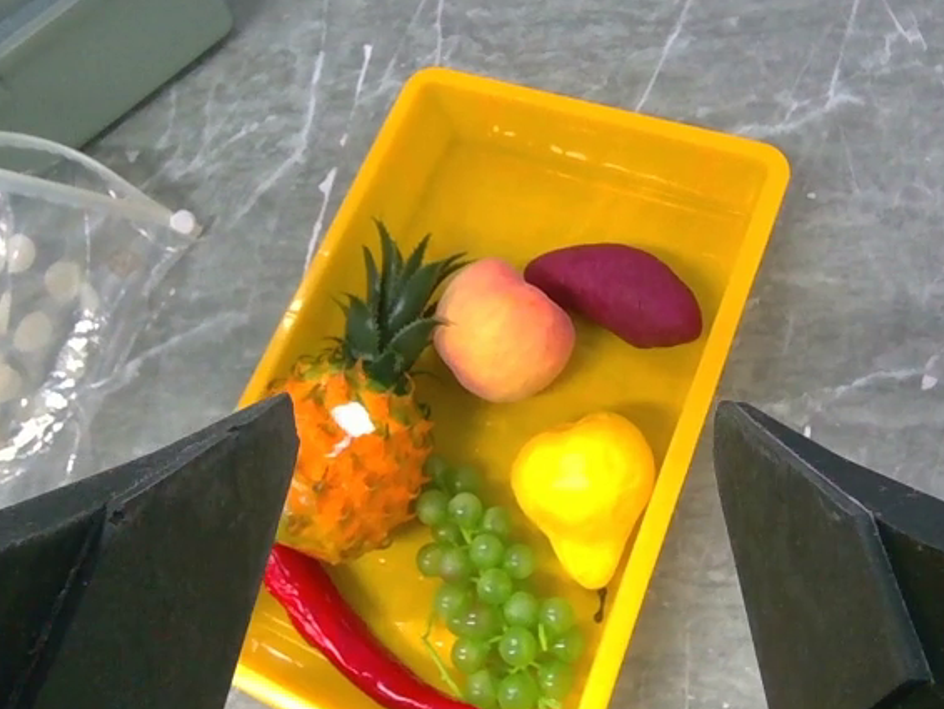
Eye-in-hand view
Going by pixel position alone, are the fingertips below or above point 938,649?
In the photo, the fingertips are above point 938,649.
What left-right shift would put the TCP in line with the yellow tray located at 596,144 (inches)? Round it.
Best guess: 2 inches to the right.
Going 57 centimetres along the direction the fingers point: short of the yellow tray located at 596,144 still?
no
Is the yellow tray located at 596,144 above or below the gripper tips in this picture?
The yellow tray located at 596,144 appears above the gripper tips in the picture.
